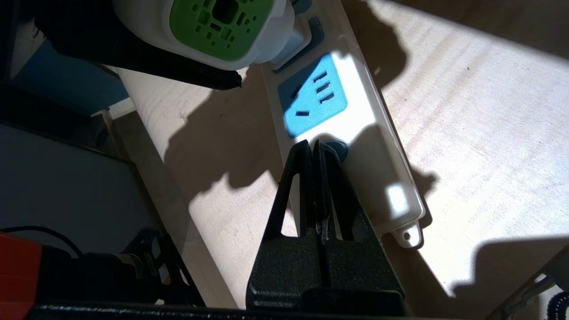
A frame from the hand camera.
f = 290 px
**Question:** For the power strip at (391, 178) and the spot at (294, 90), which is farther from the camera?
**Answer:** the spot at (294, 90)

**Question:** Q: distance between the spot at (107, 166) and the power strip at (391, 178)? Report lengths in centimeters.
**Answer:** 138.4 centimeters

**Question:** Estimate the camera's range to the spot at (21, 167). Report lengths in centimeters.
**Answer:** 90.3 centimeters

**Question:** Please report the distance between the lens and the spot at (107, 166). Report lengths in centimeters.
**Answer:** 123.4 centimeters

